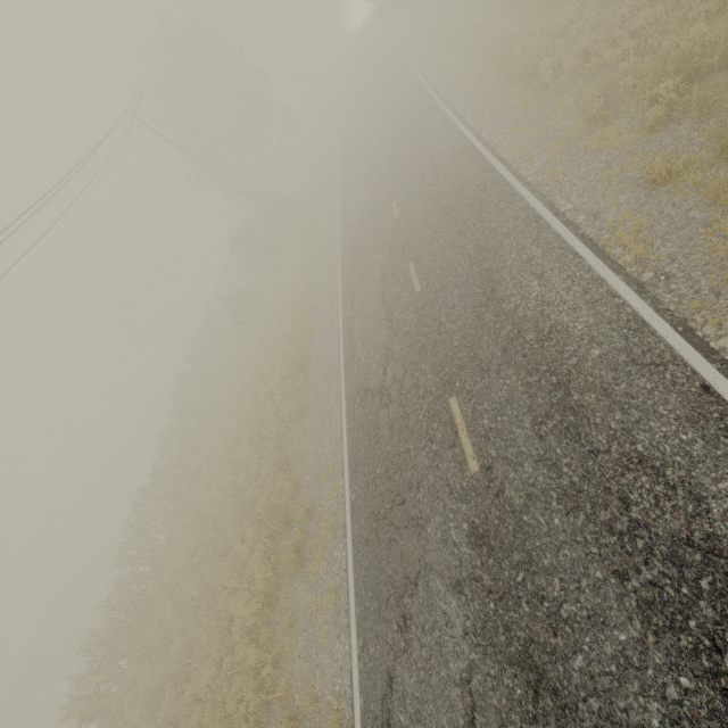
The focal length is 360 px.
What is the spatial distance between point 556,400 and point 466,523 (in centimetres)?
261

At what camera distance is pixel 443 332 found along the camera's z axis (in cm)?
910

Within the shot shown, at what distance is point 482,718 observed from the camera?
4.89 metres

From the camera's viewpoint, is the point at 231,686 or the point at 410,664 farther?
the point at 231,686

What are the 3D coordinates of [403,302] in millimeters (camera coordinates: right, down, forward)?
(1202, -1899, 11148)

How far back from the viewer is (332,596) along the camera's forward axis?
8.12 m

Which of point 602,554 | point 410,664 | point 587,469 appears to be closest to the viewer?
point 602,554

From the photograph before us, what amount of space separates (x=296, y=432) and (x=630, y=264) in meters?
10.6

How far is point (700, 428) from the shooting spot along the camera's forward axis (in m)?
4.66

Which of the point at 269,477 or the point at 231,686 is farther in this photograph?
the point at 269,477

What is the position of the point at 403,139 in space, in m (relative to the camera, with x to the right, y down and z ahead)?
(1.95, -11.17, 18.09)

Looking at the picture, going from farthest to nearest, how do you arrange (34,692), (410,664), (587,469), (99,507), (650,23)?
(99,507) → (34,692) → (650,23) → (410,664) → (587,469)

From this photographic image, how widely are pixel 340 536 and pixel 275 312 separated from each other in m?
15.4

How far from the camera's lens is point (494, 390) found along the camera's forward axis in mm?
7168

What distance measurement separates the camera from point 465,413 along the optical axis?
742cm

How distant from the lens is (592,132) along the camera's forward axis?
884cm

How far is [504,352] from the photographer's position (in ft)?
24.4

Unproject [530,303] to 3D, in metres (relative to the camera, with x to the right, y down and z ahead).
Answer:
(3.46, -1.26, 7.55)

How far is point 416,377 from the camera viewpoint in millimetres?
9078

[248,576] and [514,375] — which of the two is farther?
[248,576]
